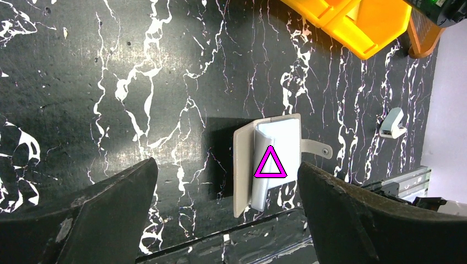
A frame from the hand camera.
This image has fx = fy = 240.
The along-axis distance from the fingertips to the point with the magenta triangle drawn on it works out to 6.7 cm.
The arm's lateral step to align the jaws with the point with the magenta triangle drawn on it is 4.9 cm right.
